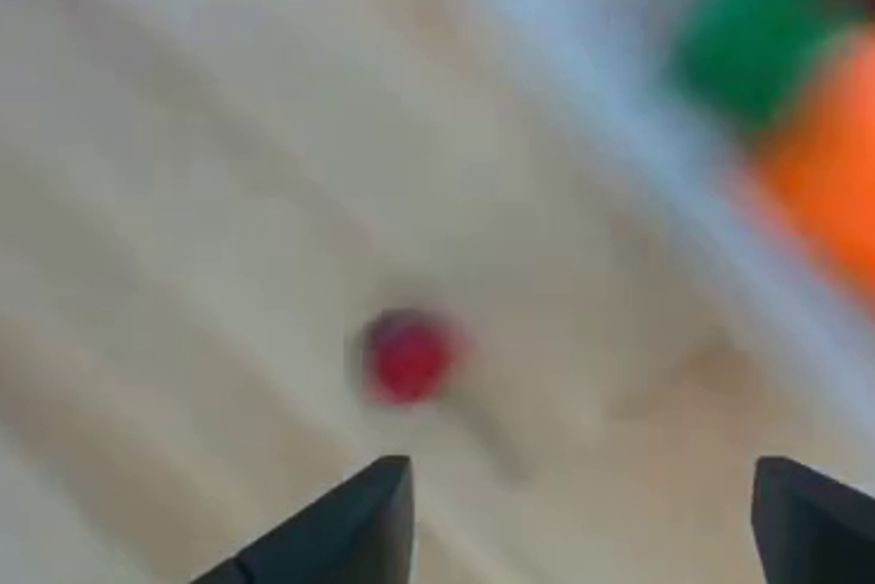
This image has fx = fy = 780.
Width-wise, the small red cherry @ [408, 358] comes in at 0.023 meters.
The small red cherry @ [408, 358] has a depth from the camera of 0.187 meters.
